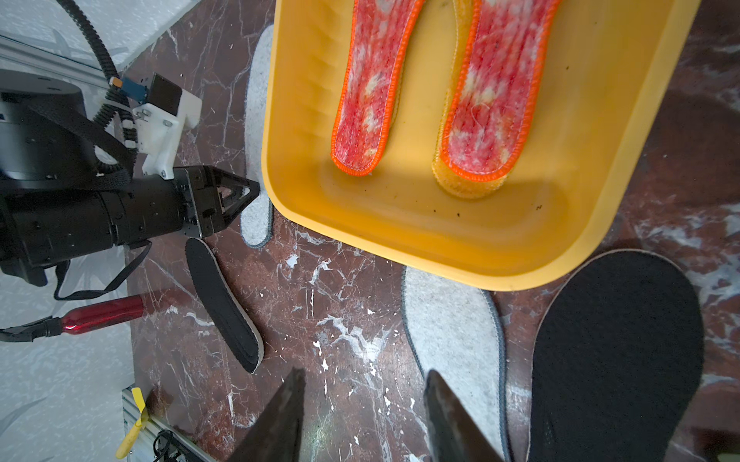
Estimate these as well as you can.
### How far away from the viewer does pixel (x=619, y=284) sit? Give it in cm. A rough figure will do.
17

### how far away is pixel (x=270, y=94) from pixel (x=511, y=212)
Give it in cm. A rough figure will do.
22

### Checking: how far is pixel (x=270, y=94) from my camera right now? Give it in cm. A rough figure will do.
23

### Tell me the distance between the camera and pixel (x=545, y=56). Give it in cm. A rough figure will do.
17

### Is pixel (x=636, y=131) more than 6 centimeters from where the picture was taken?
Yes

### From the camera's point of view, which is nearer: pixel (x=65, y=44) or pixel (x=511, y=212)?
pixel (x=511, y=212)

### what is distance of pixel (x=458, y=91) to the camera
Give it in cm. A rough figure will do.
19

